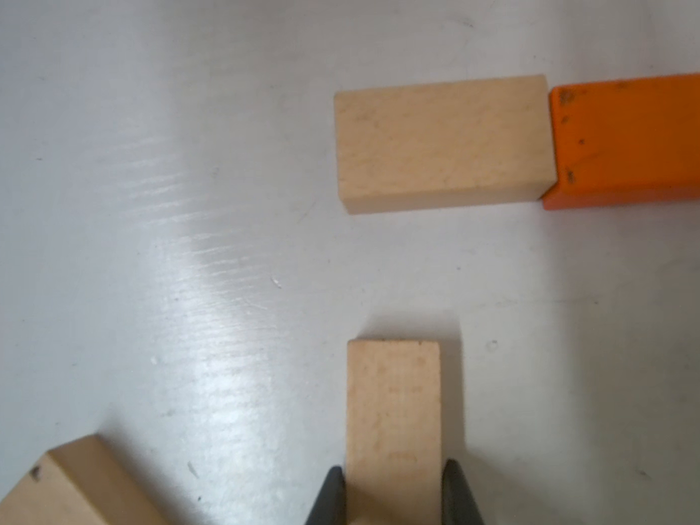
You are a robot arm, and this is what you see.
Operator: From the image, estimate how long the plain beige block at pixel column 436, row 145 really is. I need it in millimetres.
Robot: I'd put the plain beige block at pixel column 436, row 145 at 59 millimetres.
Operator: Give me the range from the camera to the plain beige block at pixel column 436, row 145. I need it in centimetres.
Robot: The depth is 9.3 centimetres.
